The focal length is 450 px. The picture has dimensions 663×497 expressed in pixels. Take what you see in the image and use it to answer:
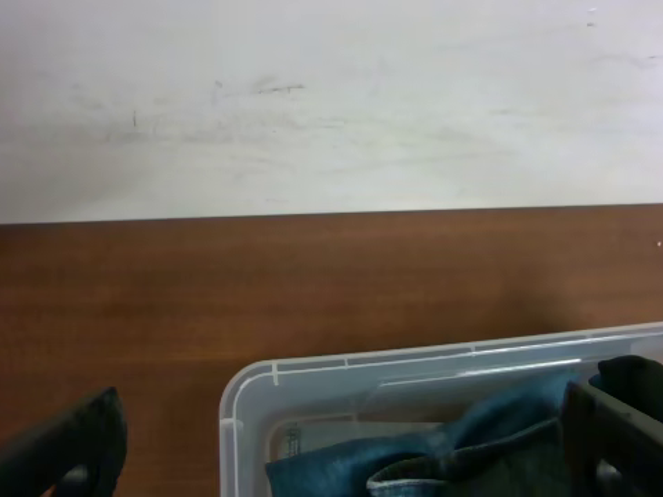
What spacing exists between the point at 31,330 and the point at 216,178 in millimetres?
215

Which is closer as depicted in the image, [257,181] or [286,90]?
[286,90]

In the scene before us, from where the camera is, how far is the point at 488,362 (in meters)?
0.283

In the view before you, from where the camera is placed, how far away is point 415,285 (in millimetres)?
448

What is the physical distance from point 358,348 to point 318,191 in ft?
0.517

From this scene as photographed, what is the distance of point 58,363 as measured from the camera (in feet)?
1.298

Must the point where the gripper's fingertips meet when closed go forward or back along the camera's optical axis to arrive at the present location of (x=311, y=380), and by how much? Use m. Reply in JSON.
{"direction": "forward", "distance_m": 0.184}

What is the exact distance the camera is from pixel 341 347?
1.360 ft

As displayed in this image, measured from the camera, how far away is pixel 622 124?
0.387 metres

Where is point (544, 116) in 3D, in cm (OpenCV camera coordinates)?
(18.0, -11.1, 37.2)

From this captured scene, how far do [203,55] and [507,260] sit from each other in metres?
0.347

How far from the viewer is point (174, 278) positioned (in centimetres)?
43.9

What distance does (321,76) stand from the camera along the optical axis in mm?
321

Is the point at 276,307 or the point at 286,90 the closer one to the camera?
the point at 286,90

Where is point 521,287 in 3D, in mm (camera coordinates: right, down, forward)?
(194, 40, 453)

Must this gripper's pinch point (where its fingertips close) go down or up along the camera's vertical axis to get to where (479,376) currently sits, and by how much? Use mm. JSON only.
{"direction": "down", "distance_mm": 52}

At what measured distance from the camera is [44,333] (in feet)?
1.337

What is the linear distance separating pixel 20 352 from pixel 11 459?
16.02 inches

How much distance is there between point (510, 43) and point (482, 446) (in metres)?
0.269

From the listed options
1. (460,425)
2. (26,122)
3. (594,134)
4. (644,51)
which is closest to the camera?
(460,425)

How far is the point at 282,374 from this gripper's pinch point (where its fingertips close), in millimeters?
178

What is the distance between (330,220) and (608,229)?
0.312 metres

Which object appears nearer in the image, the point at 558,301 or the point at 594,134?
the point at 594,134

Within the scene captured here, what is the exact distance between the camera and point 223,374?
15.63 inches

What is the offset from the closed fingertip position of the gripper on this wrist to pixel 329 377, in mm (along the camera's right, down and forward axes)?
(-3, 46, 182)

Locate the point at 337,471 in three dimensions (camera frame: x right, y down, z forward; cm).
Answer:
(0.4, 13.4, 26.8)

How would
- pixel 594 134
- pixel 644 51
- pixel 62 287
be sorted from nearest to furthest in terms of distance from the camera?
pixel 644 51 < pixel 594 134 < pixel 62 287
